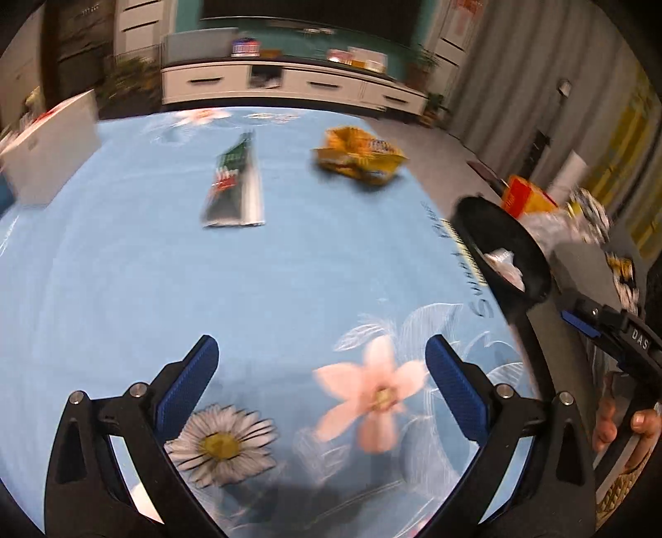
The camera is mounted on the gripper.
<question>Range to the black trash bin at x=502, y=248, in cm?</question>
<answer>I'd estimate 40 cm.</answer>
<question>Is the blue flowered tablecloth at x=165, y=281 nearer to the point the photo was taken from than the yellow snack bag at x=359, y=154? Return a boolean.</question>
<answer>true</answer>
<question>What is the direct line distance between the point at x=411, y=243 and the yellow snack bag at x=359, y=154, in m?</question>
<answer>Around 0.12 m.</answer>
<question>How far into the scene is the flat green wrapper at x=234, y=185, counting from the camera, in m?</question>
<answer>0.22 m or so.</answer>
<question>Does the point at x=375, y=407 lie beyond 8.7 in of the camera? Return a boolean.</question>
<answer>false</answer>
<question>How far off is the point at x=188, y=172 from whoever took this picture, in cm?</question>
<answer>That's 28 cm.</answer>
